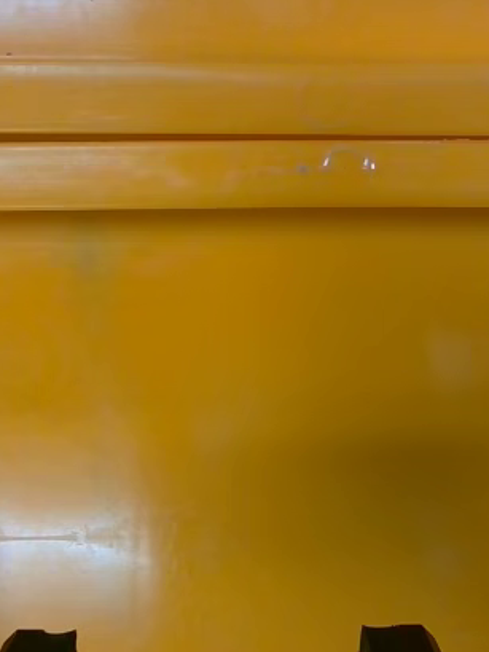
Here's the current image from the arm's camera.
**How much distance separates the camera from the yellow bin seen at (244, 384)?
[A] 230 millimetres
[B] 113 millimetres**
[A] 230 millimetres

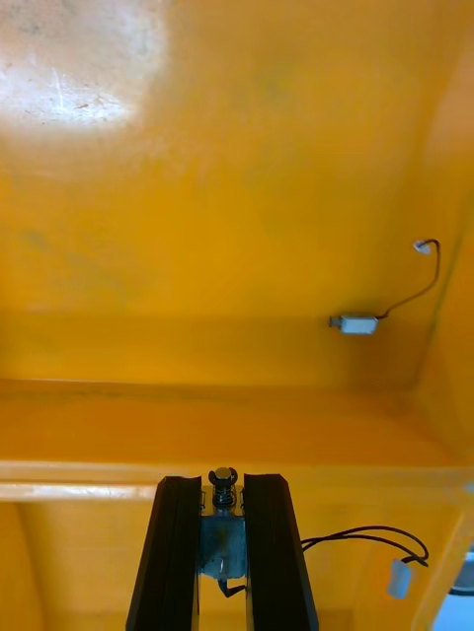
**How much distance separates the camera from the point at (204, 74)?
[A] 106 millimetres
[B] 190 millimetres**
[B] 190 millimetres

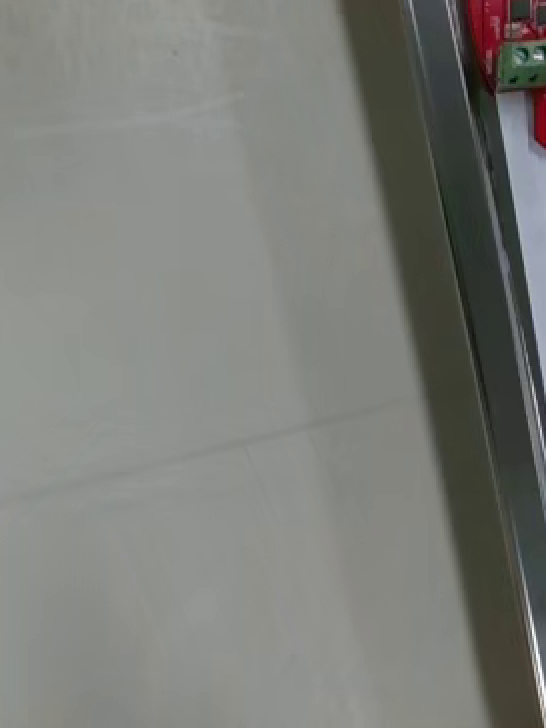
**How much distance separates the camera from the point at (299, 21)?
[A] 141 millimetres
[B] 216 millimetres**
[B] 216 millimetres

